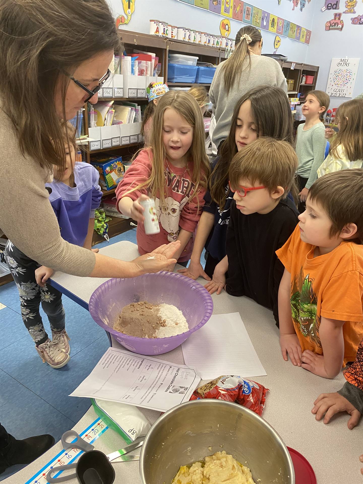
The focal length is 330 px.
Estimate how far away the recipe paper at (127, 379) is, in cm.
89.5
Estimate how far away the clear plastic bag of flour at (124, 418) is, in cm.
77.5
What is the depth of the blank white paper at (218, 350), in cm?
103.8
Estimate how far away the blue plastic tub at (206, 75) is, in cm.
391.2
